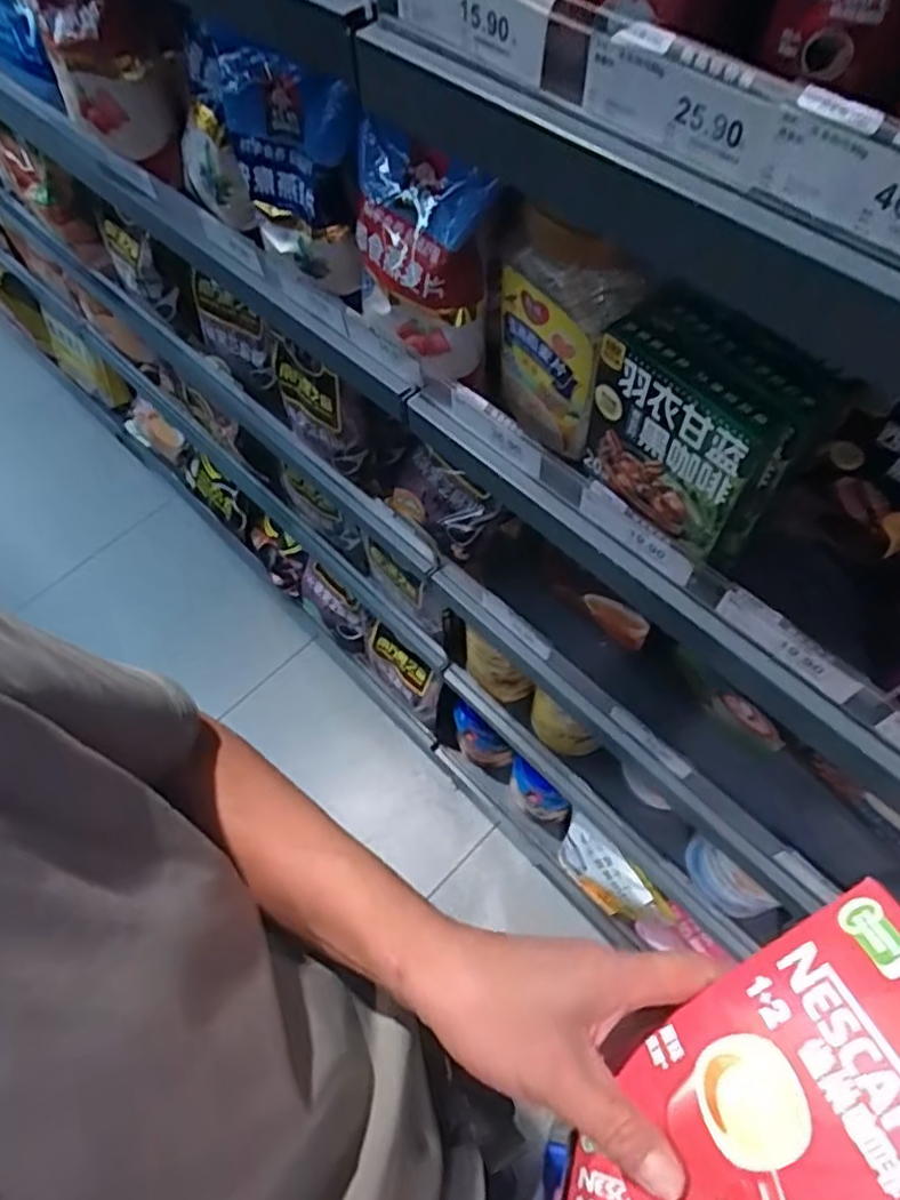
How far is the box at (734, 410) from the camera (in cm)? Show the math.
Opposite edges: (602, 337), (782, 480)
Real size ≈ 14.9 cm
Size in pixels = √((782 − 602)² + (480 − 337)²) = 230 px
Focal length ≈ 710 px
Distance from the camera = focal length × real size / size in pixels = 710 × 14.9 / 230 = 46.0 cm
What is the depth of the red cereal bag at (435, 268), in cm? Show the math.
Opposite edges: (364, 117), (478, 386)
Real size ≈ 22.0 cm
Size in pixels = √((478 − 364)² + (386 − 117)²) = 292 px
Distance from the camera = focal length × real size / size in pixels = 710 × 22.0 / 292 = 53.5 cm
